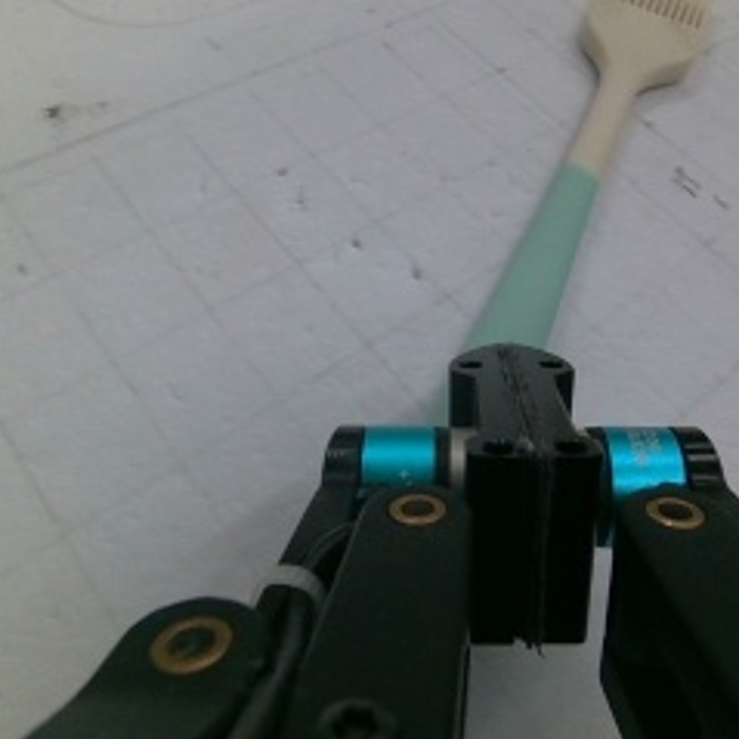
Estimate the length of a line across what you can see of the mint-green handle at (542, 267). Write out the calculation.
Real size ≈ 1.3 cm
Edge pixels: (514, 253), (567, 279)
Size in the image = √((567 − 514)² + (279 − 253)²) = 59 px
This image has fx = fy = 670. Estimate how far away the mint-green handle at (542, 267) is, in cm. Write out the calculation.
Depth = focal length × real size ÷ size in the image = 670 × 1.3 ÷ 59 = 14.8 cm
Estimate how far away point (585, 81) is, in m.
0.180
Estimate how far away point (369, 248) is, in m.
0.141
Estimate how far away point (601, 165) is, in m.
0.163
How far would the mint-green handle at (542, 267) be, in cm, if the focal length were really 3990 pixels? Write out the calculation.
Depth = focal length × real size ÷ size in the image = 3990 × 1.3 ÷ 59 = 87.9 cm
